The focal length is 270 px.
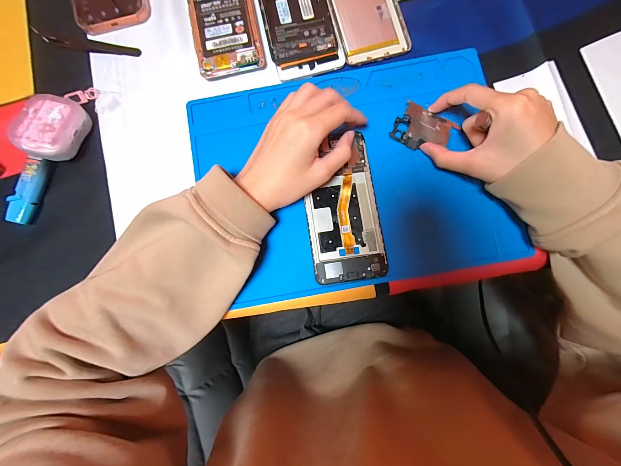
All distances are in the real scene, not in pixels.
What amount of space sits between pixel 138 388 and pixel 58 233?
0.612 ft

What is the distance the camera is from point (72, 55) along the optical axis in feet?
1.013

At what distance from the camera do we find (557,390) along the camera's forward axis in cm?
31.8

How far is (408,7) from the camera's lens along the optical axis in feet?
1.012

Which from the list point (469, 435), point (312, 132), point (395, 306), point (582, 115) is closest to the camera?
point (312, 132)

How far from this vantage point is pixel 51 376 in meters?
0.200

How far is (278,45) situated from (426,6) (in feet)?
0.577

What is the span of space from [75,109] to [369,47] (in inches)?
12.57

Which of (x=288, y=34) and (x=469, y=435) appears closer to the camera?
(x=469, y=435)

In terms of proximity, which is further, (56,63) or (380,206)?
(56,63)

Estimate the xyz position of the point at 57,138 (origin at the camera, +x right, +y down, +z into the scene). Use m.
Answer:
(-0.249, -0.093, 0.268)

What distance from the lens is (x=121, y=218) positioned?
0.290 metres

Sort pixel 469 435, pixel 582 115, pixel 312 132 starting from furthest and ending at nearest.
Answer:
pixel 582 115 → pixel 469 435 → pixel 312 132

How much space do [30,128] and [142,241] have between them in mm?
168

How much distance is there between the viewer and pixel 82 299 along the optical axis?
0.223 metres

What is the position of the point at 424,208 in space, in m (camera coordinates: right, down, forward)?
(0.115, -0.024, 0.275)

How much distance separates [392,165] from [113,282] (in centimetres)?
27.7

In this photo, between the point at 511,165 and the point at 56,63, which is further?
the point at 56,63

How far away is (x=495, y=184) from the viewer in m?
0.244

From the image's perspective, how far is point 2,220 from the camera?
10.89 inches

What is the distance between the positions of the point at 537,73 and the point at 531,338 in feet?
1.223

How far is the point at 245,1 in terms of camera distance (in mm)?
303

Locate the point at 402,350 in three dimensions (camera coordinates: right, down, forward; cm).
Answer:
(13.6, 17.4, 40.1)
